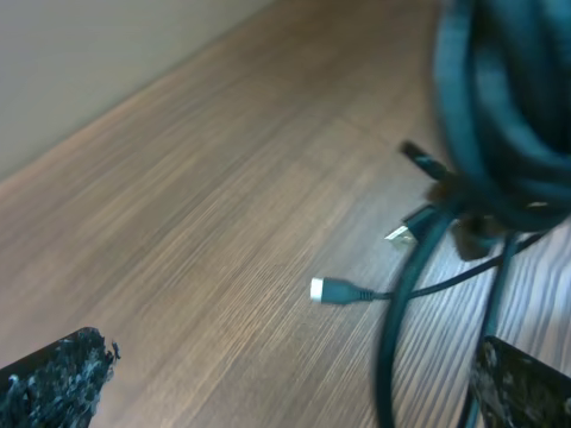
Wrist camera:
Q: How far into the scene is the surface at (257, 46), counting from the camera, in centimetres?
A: ~69.2 centimetres
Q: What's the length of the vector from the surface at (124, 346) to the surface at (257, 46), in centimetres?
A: ~54.4 centimetres
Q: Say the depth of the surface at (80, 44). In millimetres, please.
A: ~500 millimetres
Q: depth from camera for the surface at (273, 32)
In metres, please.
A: ~0.724 metres
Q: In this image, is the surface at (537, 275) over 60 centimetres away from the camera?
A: no
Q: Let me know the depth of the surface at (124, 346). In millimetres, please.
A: ~374 millimetres
